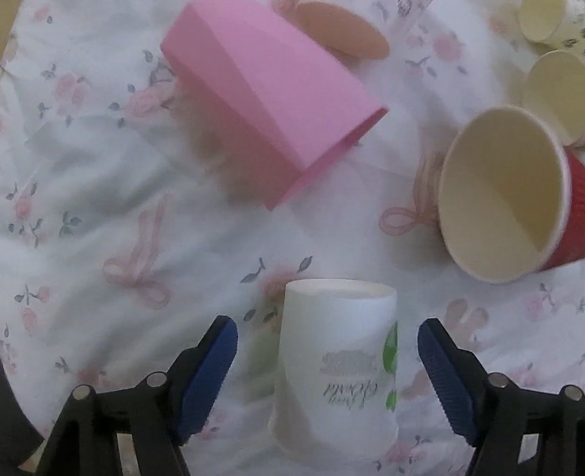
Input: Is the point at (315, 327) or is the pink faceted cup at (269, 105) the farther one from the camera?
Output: I think the point at (315, 327).
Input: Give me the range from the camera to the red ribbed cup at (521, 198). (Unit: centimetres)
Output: It's about 9.7 centimetres away.
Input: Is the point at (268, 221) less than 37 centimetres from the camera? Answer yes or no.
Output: yes
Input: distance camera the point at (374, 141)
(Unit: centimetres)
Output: The depth is 14.5 centimetres.
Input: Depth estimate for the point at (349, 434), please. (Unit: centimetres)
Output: It's roughly 10.1 centimetres from the lens.
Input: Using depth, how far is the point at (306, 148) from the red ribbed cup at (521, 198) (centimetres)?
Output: Roughly 9.7 centimetres in a straight line.
